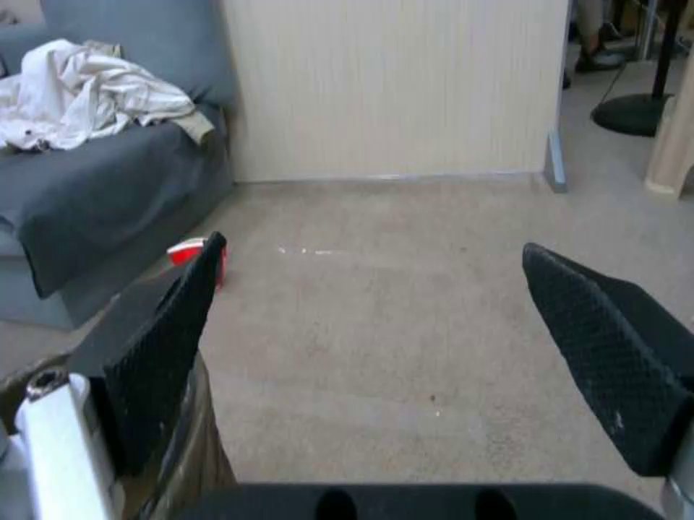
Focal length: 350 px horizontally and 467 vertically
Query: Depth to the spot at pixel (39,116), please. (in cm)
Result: 103.0 cm.
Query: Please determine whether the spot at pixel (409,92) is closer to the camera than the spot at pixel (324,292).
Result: Nope.
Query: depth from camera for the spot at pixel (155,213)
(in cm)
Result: 103.7 cm.
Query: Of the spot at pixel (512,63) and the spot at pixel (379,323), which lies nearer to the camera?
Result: The spot at pixel (379,323).
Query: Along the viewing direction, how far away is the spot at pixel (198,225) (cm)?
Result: 124.4 cm.
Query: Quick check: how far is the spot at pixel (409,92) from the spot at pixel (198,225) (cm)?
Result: 82.3 cm.
